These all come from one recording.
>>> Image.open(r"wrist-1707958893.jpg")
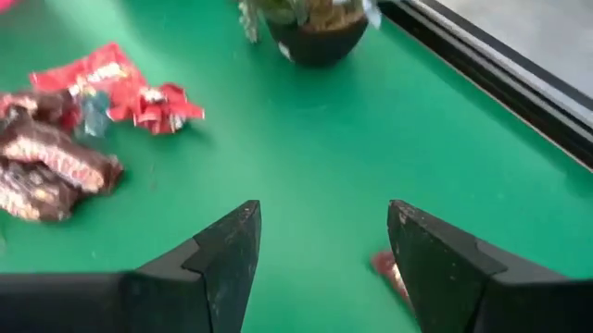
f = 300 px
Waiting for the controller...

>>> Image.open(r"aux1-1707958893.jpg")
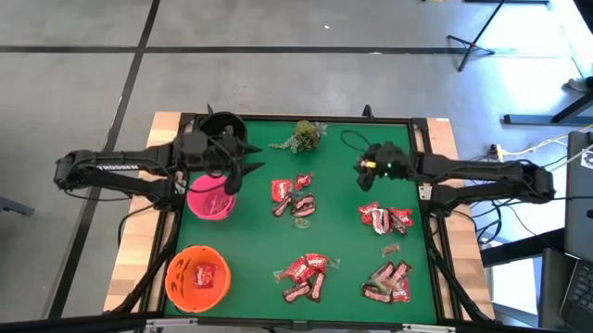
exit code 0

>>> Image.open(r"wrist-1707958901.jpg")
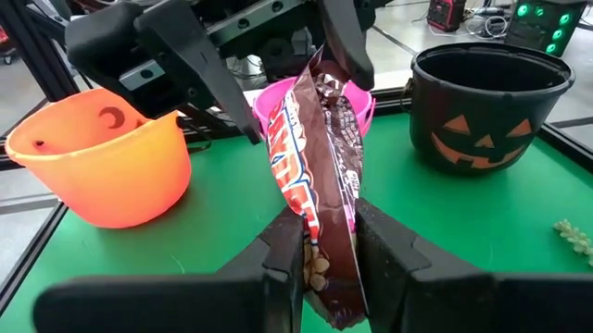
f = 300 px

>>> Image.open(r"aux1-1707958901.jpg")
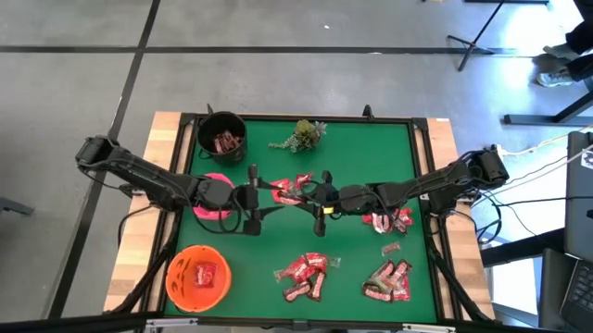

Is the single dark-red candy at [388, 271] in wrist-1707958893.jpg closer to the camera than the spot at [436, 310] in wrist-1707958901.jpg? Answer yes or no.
no
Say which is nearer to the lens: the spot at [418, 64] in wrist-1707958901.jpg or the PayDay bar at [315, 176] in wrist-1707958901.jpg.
the PayDay bar at [315, 176] in wrist-1707958901.jpg
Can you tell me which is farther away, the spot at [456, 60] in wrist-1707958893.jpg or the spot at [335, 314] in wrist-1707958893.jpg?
the spot at [456, 60] in wrist-1707958893.jpg
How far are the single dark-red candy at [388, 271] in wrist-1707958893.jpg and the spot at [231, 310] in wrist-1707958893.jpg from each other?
165 mm
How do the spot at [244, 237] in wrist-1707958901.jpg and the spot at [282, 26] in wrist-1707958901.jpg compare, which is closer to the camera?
the spot at [282, 26] in wrist-1707958901.jpg
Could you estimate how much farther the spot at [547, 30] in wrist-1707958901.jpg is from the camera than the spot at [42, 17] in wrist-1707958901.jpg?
2246 mm
